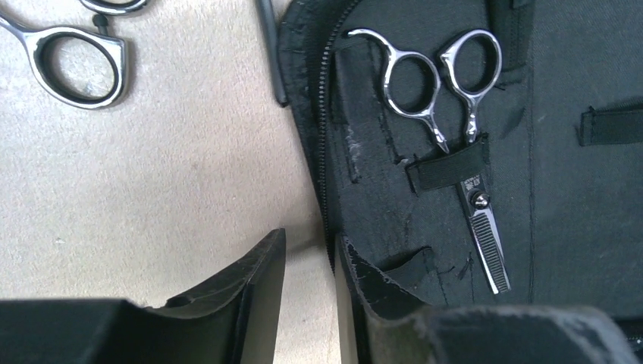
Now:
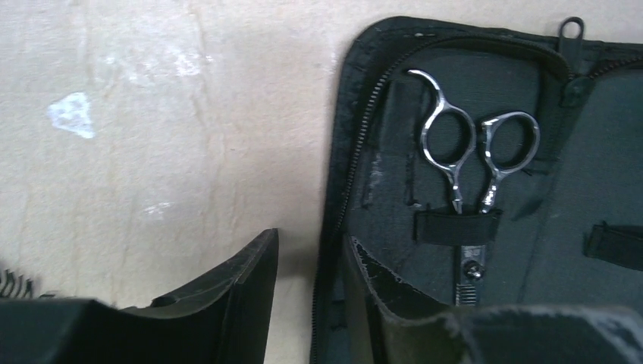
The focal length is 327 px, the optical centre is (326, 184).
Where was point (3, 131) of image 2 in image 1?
out of view
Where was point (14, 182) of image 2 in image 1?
out of view
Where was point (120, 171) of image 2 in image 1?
out of view
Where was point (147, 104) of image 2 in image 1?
out of view
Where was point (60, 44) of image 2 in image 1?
out of view
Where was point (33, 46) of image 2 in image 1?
out of view
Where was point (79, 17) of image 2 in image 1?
out of view
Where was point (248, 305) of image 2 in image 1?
on the gripper
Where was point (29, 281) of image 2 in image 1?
out of view
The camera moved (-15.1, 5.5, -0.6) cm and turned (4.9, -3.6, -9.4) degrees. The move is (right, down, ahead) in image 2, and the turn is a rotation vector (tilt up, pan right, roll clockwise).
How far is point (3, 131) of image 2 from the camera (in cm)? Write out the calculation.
In image 1: out of view, so can't triangulate
Estimated depth: about 12.3 cm
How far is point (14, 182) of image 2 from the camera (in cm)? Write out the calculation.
In image 1: out of view, so can't triangulate
Estimated depth: about 12.9 cm
